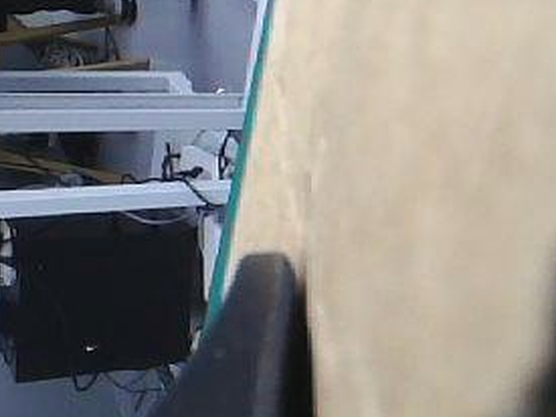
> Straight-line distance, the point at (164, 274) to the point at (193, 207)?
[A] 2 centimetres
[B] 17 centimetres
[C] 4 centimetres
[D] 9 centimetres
[B]
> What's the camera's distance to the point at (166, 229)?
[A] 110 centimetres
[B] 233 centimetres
[B]
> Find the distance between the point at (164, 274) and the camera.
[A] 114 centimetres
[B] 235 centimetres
[B]
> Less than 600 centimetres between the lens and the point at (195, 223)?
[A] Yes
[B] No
[A]
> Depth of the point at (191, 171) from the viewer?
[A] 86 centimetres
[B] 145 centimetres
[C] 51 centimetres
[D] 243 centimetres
[D]
